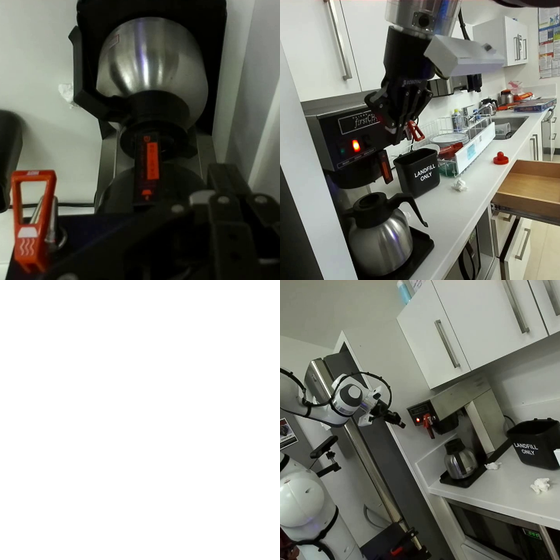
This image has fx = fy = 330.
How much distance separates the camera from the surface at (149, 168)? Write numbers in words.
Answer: Twenty-eight centimetres
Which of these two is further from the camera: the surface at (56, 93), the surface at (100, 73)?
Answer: The surface at (56, 93)
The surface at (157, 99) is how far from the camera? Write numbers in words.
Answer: Forty-three centimetres
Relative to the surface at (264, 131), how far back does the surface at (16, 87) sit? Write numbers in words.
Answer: Thirteen centimetres
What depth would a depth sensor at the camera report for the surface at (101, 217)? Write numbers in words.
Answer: Twenty-six centimetres
